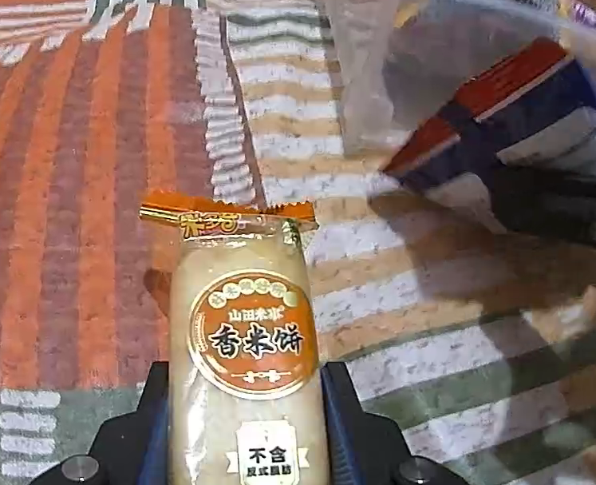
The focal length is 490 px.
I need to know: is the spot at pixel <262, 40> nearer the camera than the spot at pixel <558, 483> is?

No.

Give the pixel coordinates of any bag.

<530, 119>

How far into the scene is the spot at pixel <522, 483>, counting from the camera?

4.5 in.

